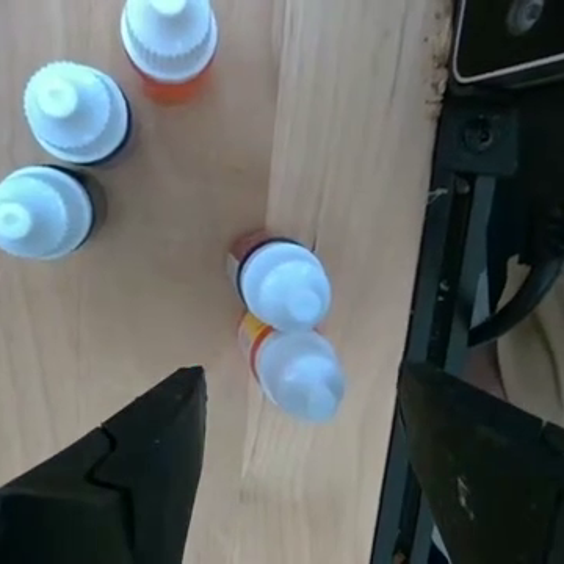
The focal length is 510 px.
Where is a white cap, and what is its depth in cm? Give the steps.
Position in the image: (36, 209)
Edge pixels: (5, 180), (72, 248)
Apparent span = sqrt((72 - 5)^2 + (248 - 180)^2) = 95 px
True span ≈ 1.6 cm
Distance from the camera = focal length * true span / apparent span = 510 * 1.6 / 95 = 8.6 cm
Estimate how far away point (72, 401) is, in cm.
13.5
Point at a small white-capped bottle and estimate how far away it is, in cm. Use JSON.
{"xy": [79, 115], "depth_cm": 8.2}
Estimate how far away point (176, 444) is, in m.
0.080
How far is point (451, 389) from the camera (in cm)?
9.0
